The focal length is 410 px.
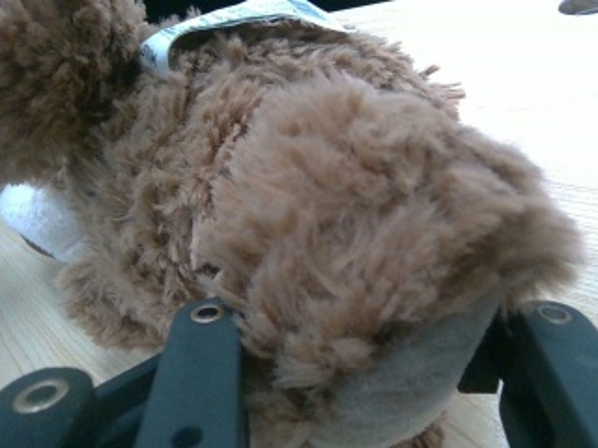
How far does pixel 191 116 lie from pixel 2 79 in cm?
4.8

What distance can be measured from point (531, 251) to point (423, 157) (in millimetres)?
23

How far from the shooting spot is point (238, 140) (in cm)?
8.4

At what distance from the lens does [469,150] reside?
70mm

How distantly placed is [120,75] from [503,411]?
0.12 meters

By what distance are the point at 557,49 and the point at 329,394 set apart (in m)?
0.28

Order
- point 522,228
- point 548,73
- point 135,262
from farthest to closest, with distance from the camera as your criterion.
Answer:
1. point 548,73
2. point 135,262
3. point 522,228

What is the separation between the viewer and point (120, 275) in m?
0.10

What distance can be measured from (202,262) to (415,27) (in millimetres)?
372

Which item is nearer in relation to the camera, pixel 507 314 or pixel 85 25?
pixel 507 314

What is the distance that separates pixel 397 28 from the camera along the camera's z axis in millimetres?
386

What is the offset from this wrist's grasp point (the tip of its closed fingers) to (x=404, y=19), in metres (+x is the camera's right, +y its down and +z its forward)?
(0.091, -0.211, 0.286)

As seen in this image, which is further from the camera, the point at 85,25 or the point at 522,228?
the point at 85,25

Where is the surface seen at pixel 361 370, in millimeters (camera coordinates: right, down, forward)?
(10, 24, 66)

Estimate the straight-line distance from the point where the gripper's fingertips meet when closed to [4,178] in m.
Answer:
0.10

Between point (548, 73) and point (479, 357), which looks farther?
point (548, 73)

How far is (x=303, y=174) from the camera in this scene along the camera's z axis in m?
0.07

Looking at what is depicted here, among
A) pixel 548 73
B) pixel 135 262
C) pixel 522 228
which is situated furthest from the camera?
pixel 548 73

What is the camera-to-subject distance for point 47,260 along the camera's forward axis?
0.32 metres

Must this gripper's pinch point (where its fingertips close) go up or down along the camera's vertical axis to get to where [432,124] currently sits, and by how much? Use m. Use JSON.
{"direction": "up", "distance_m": 0.024}

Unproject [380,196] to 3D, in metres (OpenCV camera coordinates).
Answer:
(0.014, -0.005, 0.068)

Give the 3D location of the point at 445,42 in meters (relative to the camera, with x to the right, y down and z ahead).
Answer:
(0.119, -0.148, 0.322)

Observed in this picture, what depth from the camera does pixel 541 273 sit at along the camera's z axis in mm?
66

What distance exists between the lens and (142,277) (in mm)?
98

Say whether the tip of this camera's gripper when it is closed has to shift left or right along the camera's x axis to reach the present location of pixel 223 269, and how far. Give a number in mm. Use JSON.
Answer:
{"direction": "left", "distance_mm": 29}

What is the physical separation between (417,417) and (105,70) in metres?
0.11

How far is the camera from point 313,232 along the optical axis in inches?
2.73
